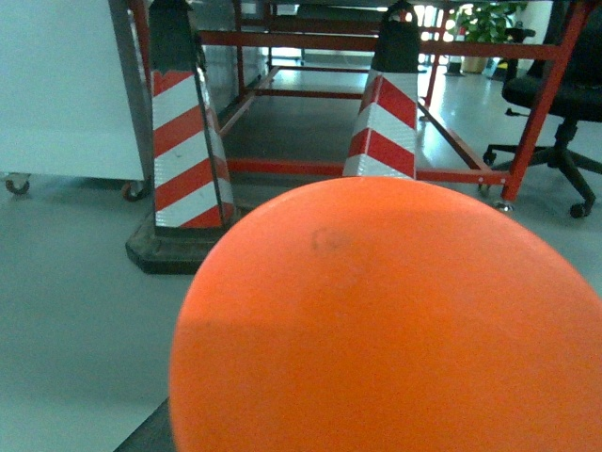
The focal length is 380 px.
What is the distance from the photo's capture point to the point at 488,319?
6.9cm

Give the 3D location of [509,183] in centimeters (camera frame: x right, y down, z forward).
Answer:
(73.4, -18.4, 137.0)

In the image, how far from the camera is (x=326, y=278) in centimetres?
7.6

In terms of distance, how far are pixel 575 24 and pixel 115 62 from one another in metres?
1.343

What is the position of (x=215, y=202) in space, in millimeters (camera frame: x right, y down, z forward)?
(-247, -82, 1019)

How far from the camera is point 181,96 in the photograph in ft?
2.961

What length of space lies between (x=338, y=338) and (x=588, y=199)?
5.448 ft

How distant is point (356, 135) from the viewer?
1.048 m

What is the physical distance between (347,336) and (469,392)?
2.2 cm

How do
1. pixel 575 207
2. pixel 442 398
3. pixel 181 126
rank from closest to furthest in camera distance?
1. pixel 442 398
2. pixel 181 126
3. pixel 575 207

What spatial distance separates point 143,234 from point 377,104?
73.0 cm

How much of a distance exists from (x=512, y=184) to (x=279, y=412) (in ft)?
4.984

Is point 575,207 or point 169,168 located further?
point 575,207

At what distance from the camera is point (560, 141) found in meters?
1.550

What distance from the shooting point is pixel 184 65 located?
2.874 feet

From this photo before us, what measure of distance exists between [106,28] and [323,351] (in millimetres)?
1297

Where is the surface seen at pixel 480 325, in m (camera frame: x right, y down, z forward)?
(0.031, 0.017, 0.069)

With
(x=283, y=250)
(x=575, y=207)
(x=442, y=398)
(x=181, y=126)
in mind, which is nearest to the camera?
(x=442, y=398)

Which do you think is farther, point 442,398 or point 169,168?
point 169,168

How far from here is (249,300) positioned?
0.249 ft

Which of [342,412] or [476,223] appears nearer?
[342,412]

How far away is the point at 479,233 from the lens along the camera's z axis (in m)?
0.083

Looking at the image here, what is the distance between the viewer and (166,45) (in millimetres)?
857
